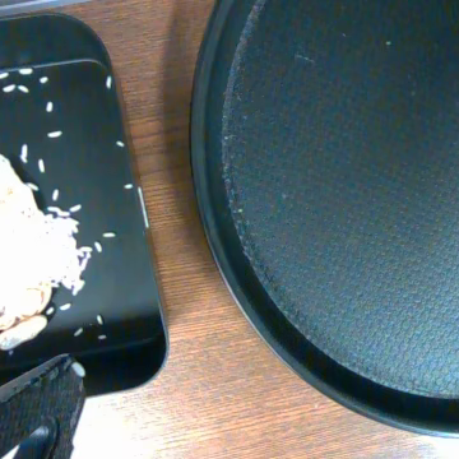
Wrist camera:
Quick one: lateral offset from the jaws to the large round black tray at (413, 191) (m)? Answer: 0.079 meters right to line up with the large round black tray at (413, 191).
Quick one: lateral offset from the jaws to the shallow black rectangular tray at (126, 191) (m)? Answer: 0.092 meters left to line up with the shallow black rectangular tray at (126, 191).
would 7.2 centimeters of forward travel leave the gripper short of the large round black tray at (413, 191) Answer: Yes
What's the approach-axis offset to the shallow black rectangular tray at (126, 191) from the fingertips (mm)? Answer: Approx. 154 millimeters.
